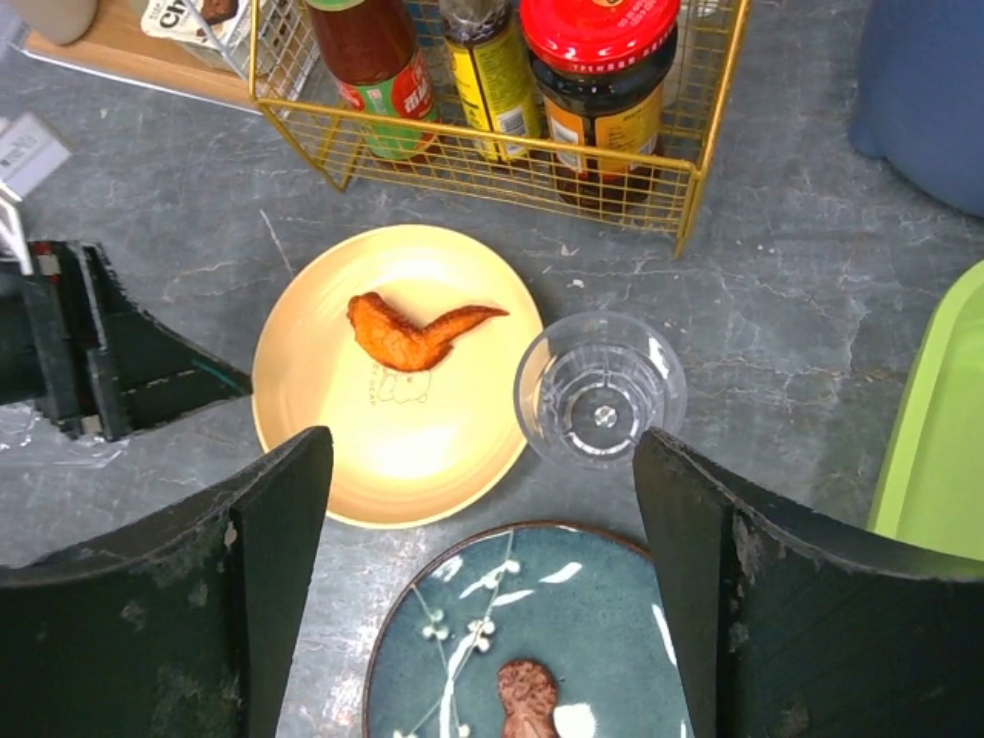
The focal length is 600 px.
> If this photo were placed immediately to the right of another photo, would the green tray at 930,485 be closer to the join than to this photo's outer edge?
No
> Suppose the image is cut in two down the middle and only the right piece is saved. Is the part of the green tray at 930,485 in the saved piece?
Yes
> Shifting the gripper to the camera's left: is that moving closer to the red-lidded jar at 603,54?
No
